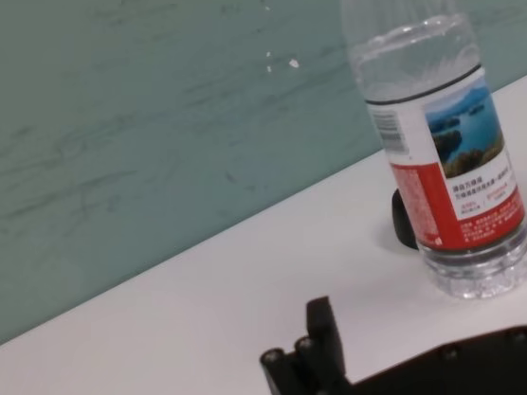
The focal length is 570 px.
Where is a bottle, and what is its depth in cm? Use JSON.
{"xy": [413, 52], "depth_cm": 27.0}
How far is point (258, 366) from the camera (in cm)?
34.1
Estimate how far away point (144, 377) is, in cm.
37.5
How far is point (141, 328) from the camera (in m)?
0.441
